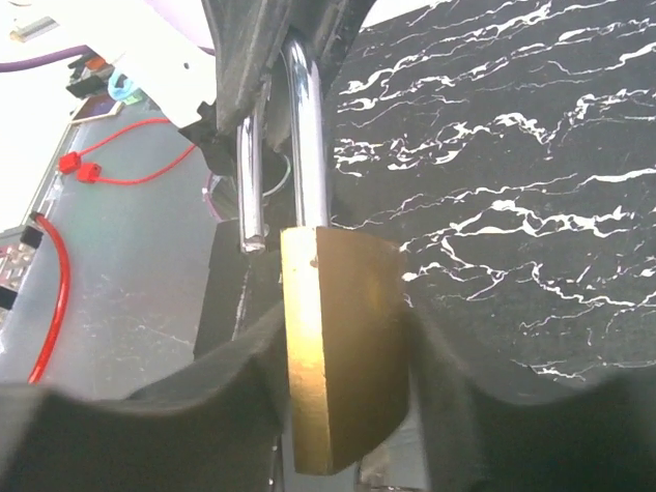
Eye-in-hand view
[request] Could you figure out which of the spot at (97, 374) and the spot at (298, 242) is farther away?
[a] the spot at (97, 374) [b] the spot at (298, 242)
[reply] a
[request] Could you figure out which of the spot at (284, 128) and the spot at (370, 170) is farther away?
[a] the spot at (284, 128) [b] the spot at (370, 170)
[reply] b
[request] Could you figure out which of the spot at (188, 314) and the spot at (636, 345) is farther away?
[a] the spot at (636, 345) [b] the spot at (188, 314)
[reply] b
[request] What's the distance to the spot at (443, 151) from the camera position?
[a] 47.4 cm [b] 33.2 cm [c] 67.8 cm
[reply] a
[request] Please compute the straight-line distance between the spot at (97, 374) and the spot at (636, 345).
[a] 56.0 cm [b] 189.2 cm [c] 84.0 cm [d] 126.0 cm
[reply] a
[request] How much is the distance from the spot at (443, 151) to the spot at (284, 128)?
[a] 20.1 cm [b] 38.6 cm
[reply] b
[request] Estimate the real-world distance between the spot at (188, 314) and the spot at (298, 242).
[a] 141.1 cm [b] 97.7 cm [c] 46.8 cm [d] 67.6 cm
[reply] c
